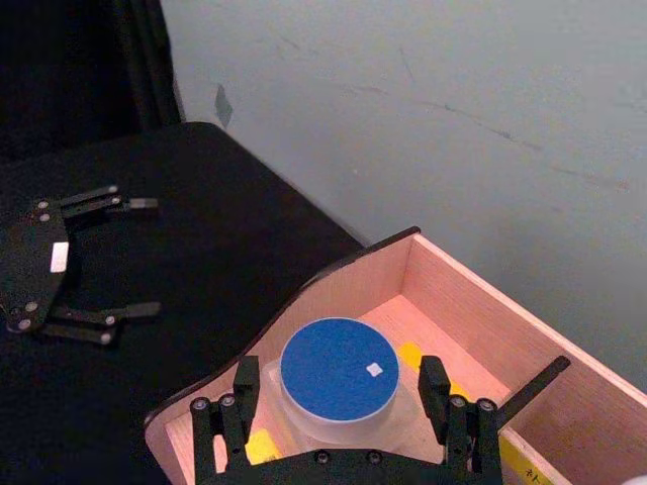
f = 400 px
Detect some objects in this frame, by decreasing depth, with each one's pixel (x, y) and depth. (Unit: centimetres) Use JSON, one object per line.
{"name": "black curtain", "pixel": [74, 73], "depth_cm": 70.5}
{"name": "wooden box", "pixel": [588, 426], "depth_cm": 19.3}

